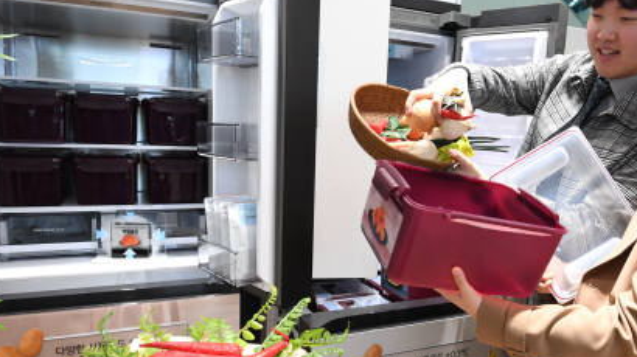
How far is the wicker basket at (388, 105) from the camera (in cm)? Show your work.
Edge pixels: (355, 89), (450, 167)
Physical size: about 32.1 cm
Apparent size = sqrt((450 - 355)^2 + (167 - 89)^2) = 123 px
Focal length: about 550 px
Depth = focal length * physical size / apparent size = 550 * 32.1 / 123 = 143.5 cm
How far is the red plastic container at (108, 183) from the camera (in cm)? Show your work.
Edge pixels: (71, 179), (137, 179)
Physical size: about 30.8 cm
Apparent size = 137 - 71 = 66 px
Depth = focal length * physical size / apparent size = 550 * 30.8 / 66 = 256.7 cm
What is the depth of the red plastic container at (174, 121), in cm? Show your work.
Edge pixels: (143, 118), (207, 118)
Physical size: about 30.9 cm
Apparent size = 207 - 143 = 64 px
Depth = focal length * physical size / apparent size = 550 * 30.9 / 64 = 265.5 cm
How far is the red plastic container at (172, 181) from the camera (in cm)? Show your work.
Edge pixels: (144, 178), (208, 178)
Physical size: about 31.0 cm
Apparent size = 208 - 144 = 64 px
Depth = focal length * physical size / apparent size = 550 * 31.0 / 64 = 266.4 cm
